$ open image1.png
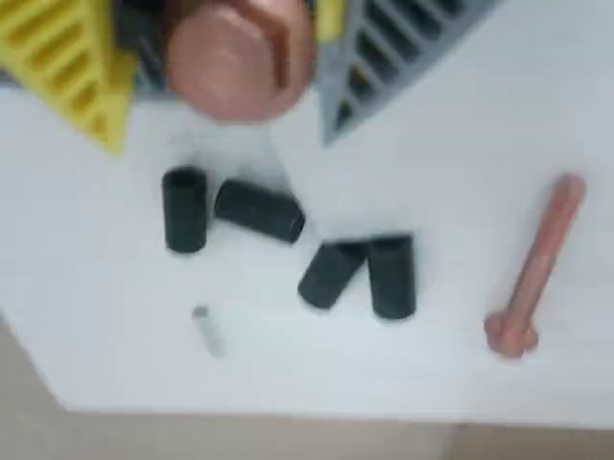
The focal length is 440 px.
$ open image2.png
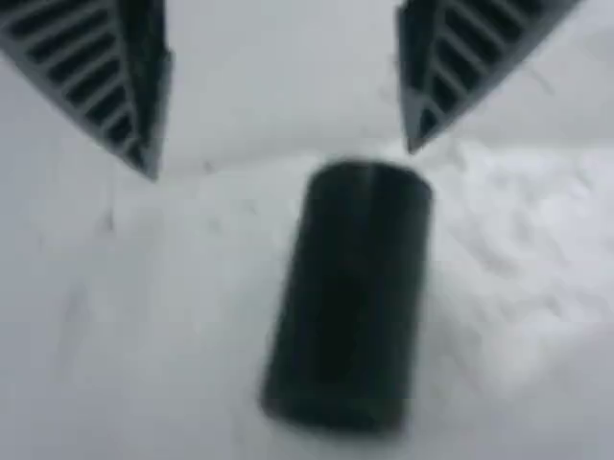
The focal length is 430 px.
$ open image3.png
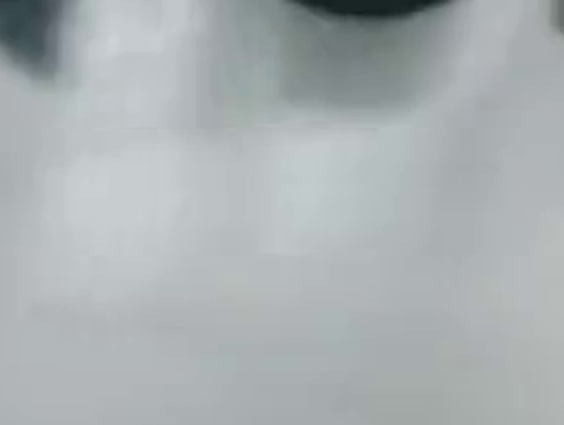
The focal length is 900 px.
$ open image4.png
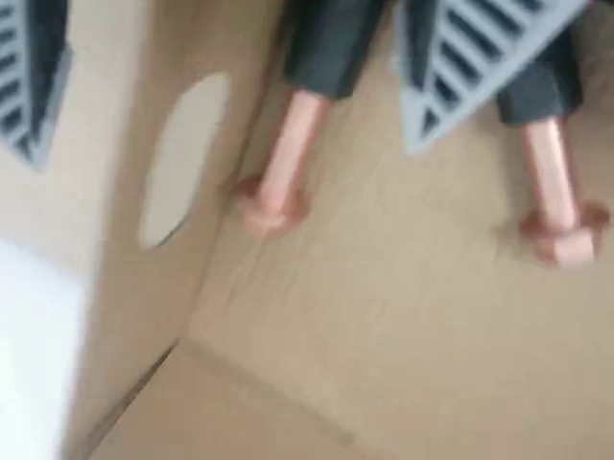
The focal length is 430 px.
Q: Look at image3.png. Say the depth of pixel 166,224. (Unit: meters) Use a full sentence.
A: The camera sees pixel 166,224 at a depth of 0.151 m.
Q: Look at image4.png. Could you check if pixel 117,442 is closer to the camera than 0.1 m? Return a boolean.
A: false
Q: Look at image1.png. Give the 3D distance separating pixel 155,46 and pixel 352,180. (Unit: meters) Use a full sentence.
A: Measured point to point, pixel 155,46 and pixel 352,180 are 0.086 m apart.
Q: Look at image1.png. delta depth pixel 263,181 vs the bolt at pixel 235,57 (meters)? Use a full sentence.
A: The difference in camera distance, pixel 263,181 minus the bolt at pixel 235,57, is 0.088 m.
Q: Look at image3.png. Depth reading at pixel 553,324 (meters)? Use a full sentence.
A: Pixel 553,324 sits 0.147 m from the camera.
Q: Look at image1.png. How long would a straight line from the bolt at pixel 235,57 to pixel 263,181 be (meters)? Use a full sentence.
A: The Euclidean distance from the bolt at pixel 235,57 to pixel 263,181 measures 0.089 m.
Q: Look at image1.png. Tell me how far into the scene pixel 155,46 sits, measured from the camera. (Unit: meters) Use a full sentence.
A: The photo places pixel 155,46 at a depth of 0.072 m.
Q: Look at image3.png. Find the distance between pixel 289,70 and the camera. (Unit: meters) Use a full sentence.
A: The distance from the camera to pixel 289,70 is 0.137 m.
